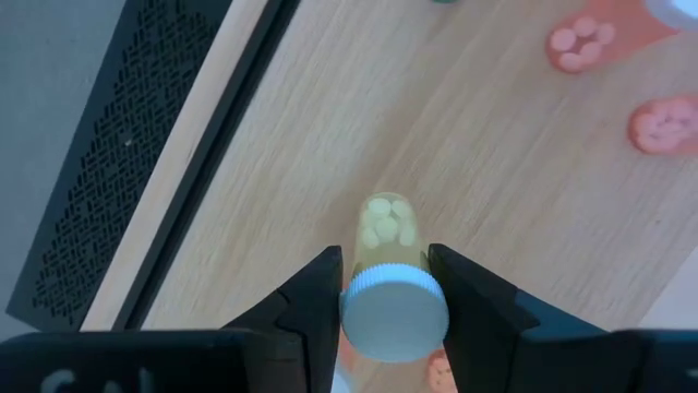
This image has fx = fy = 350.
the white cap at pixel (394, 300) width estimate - 0.02 m
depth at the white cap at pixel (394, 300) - 0.08 m
